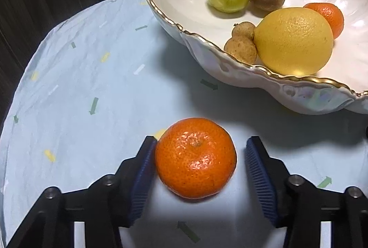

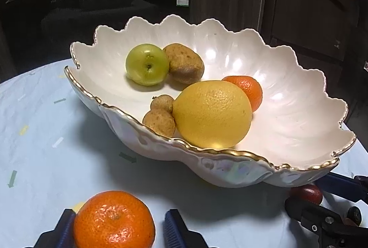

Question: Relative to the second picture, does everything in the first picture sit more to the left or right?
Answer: Right

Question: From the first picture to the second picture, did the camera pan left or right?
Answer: Right

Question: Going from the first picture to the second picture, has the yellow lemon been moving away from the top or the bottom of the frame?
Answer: The top

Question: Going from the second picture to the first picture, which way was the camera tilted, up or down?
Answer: Down

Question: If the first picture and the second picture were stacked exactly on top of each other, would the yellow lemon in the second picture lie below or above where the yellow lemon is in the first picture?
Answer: Below

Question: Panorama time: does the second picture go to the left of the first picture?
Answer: No

